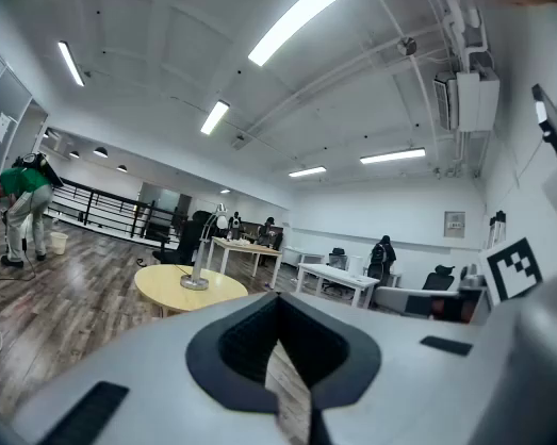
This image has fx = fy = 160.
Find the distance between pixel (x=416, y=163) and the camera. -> 288.2 centimeters
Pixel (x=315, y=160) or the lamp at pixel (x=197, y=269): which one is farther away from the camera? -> Pixel (x=315, y=160)
